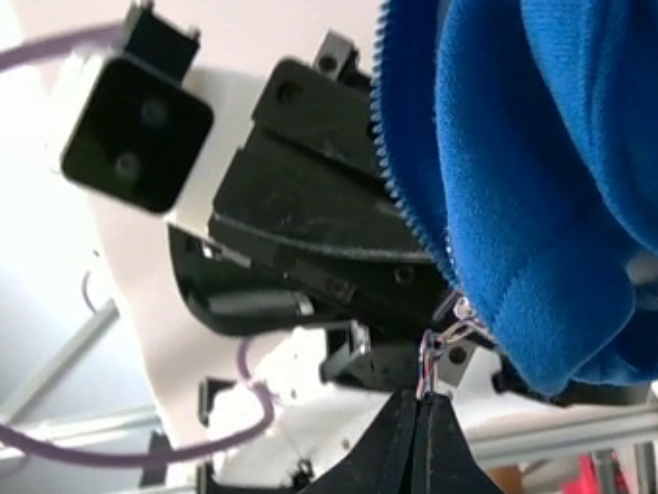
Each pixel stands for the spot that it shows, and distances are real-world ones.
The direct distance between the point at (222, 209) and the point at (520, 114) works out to 13 cm.
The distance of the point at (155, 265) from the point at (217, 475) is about 30 cm.
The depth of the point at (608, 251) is 12 cm.
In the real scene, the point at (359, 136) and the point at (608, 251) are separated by 12 cm, point to point.
